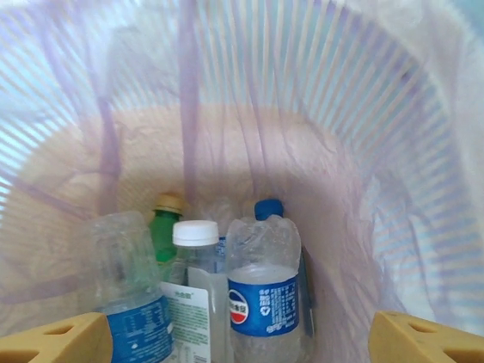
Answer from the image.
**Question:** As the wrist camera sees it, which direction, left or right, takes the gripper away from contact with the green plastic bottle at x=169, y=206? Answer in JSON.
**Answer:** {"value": "right"}

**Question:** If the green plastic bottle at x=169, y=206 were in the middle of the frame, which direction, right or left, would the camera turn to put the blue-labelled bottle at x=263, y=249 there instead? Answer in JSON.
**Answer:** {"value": "right"}

